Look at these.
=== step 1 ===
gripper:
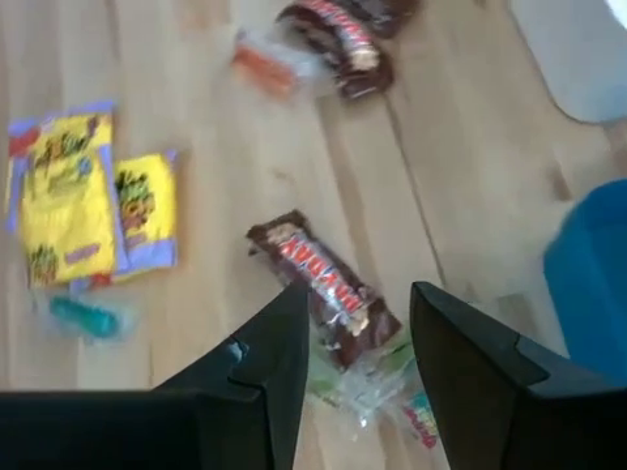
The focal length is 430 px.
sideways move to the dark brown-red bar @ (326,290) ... Left 13 millimetres
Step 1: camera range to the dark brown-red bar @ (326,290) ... 227 millimetres
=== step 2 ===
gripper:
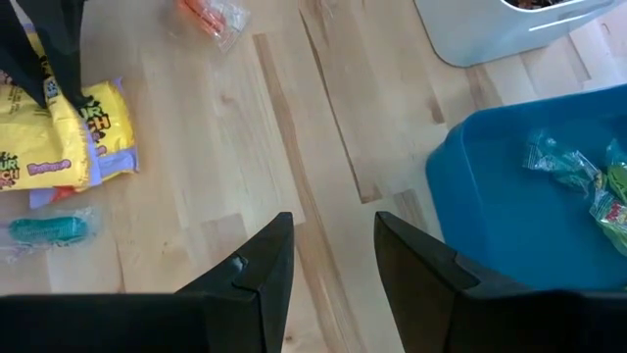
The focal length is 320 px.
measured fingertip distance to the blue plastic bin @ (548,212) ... 225 millimetres
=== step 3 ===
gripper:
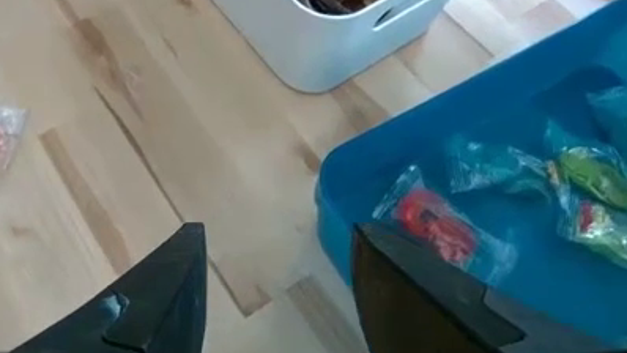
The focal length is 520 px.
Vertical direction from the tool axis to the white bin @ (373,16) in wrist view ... Up
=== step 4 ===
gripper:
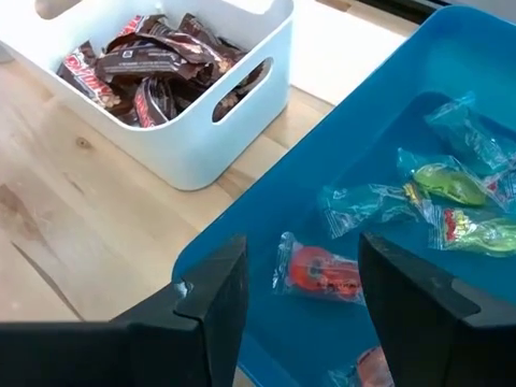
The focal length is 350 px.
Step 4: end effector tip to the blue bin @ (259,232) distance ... 98 millimetres
